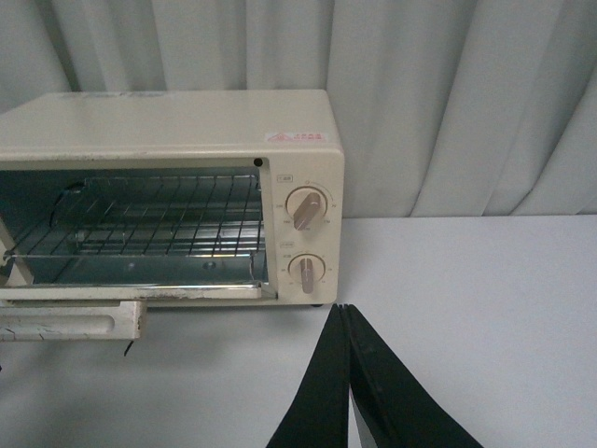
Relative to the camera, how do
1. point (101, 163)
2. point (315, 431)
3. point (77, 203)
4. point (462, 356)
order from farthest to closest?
point (77, 203), point (462, 356), point (101, 163), point (315, 431)

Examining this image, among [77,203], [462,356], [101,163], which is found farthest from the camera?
[77,203]

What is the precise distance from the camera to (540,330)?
0.41 m

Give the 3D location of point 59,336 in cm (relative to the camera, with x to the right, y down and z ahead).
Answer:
(-15.9, 7.1, 24.3)

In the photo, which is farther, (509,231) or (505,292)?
(509,231)

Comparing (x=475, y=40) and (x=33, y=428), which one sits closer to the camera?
(x=33, y=428)

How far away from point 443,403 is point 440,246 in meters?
0.25

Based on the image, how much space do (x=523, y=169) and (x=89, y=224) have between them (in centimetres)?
60.2

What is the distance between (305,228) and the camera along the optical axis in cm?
32.4

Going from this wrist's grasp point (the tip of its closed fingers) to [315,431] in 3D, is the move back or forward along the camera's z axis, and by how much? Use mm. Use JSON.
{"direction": "back", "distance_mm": 40}

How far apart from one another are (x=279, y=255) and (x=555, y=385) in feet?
0.97

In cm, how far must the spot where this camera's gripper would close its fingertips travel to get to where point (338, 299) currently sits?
35.7

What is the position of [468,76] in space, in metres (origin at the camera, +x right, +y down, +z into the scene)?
(0.199, -0.179, 0.433)

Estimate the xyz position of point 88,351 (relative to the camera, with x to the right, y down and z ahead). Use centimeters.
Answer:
(-22.1, 12.9, 38.6)

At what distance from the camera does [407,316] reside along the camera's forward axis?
428 mm

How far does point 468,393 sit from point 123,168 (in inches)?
14.66

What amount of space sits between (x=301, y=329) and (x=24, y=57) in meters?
0.45

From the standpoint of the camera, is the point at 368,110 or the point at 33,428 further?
the point at 368,110

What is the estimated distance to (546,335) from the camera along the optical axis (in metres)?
0.41

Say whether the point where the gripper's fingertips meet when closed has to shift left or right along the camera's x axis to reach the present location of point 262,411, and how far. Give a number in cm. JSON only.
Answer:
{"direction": "left", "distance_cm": 4.1}

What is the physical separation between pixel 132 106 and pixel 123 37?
93 mm

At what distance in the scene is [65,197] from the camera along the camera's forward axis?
0.45 meters

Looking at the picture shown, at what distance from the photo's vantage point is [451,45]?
0.44 m

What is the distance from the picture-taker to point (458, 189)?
1.806ft

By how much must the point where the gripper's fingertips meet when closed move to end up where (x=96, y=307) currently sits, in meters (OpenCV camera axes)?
(-0.142, 0.030, 0.144)

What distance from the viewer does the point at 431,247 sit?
535mm

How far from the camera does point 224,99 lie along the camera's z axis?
0.43m
